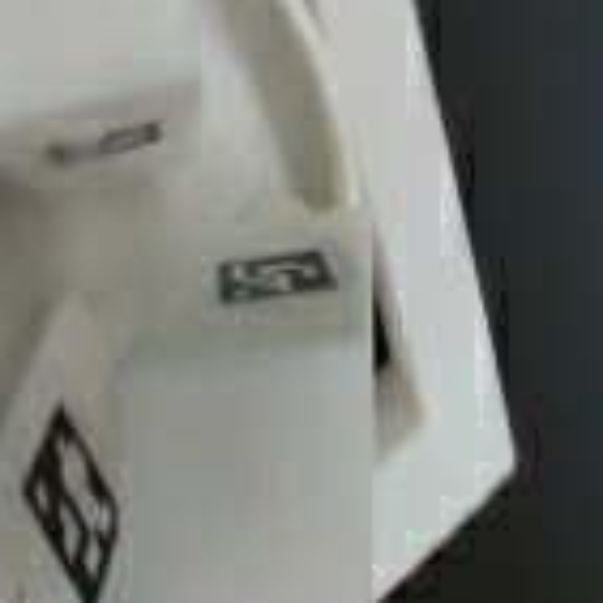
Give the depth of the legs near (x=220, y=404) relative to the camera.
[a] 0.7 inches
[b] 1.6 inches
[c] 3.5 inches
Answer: c
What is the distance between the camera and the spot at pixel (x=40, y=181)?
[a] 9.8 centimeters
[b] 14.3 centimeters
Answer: b
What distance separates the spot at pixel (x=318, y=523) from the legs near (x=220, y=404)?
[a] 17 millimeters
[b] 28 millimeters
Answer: a
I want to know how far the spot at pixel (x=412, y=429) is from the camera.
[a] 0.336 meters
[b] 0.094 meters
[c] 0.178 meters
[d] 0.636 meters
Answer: c
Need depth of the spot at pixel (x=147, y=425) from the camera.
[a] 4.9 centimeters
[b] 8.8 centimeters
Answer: b
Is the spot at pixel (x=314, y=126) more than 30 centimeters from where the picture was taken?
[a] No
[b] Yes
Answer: a
